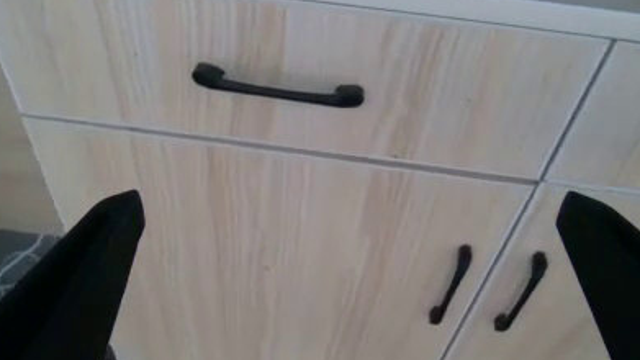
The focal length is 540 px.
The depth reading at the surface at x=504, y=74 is 38.5 centimetres.
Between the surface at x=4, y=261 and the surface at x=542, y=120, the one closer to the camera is the surface at x=542, y=120.
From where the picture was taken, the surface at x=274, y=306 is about 61.1 centimetres away.
